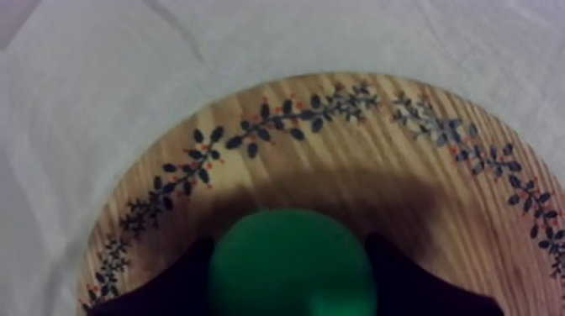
Q1. I need to know which is nearer the camera, pixel column 414, row 67 or pixel column 86, row 23.
A1. Pixel column 414, row 67.

Q2. Camera-to-pixel column 359, row 131 range, in mm?
A2. 163 mm.

Q3. Quick one: depth of pixel column 500, row 241, in mm?
A3. 143 mm.

Q4. Depth check: is pixel column 62, row 59 in front of pixel column 388, row 29 from the camera's point of view? Return a boolean.
A4. False

Q5. How far does the camera sit from pixel column 409, row 143, in mm?
A5. 158 mm.

